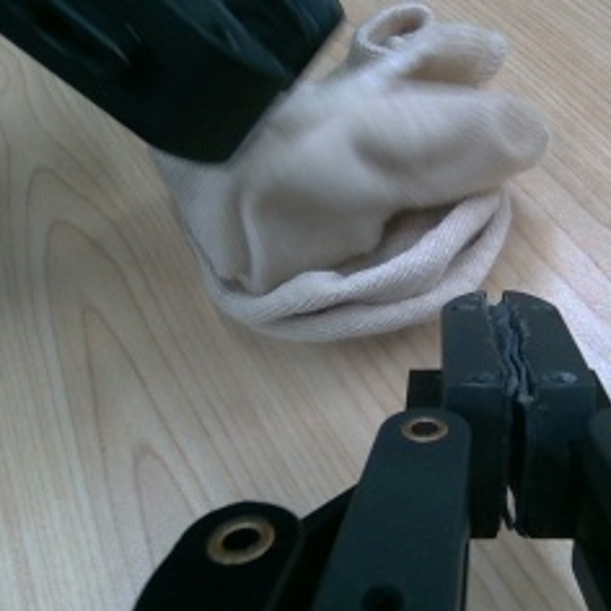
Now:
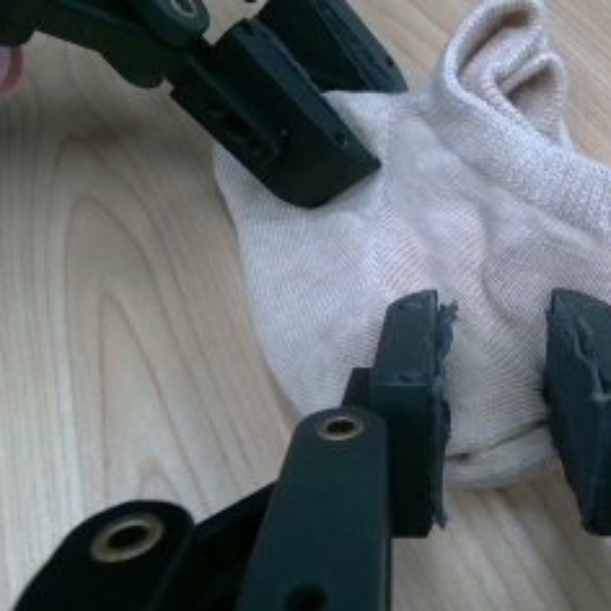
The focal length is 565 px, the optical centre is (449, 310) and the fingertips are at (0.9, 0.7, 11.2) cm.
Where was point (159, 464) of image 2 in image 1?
[149, 444]
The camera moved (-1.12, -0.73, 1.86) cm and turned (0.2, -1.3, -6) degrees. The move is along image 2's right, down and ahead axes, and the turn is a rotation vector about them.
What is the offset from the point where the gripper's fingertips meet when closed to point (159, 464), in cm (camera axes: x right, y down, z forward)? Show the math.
In image 1: (149, 444)
Lens distortion: small
Corrected for the turn = (149, 444) rotated by (-0.2, 1.3, 6) degrees = (153, 413)
Shift in y = 413 − 464 = -51 px
Pixels from centre = 413 − 310 = 103 px
Depth = (focal length × move down − pixels from centre × move ahead) / shift = (565 × (-0.73) − 103 × 1.86) / (-51) = (-412.45 − 191.58) / (-51) = -604.03 / (-51) = 11.8 cm
Right of the camera = (x − centre x) × depth / focal length = (159 − 449) × 11.8 / 565 = -6.1 cm
Down from the camera = (y − centre y) × depth / focal length = (464 − 310) × 11.8 / 565 = 3.2 cm
From the fingertips = (right, down, depth) − fingertips = (-6.1, 3.2, 11.8) − (0.9, 0.7, 11.2) = (-7.0, 2.5, 0.6) cm
If I closed now, would that point be between the fingertips? no
